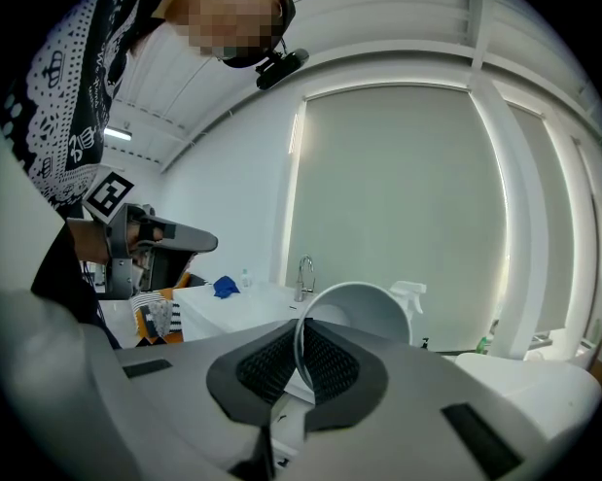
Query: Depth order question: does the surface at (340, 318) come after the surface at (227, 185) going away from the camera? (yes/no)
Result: No.
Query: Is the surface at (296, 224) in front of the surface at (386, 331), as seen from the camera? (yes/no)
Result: No.
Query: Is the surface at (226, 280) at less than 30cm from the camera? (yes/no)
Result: No.
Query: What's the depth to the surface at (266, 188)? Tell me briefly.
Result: Looks like 104.1cm.
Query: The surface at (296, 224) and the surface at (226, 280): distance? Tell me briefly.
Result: ~61.5cm
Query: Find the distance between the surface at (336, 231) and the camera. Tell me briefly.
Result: Maybe 93.9cm.
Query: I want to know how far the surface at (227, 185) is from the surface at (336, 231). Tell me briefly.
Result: It comes to 114.5cm.
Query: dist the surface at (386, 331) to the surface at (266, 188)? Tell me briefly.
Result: Close to 109.6cm.
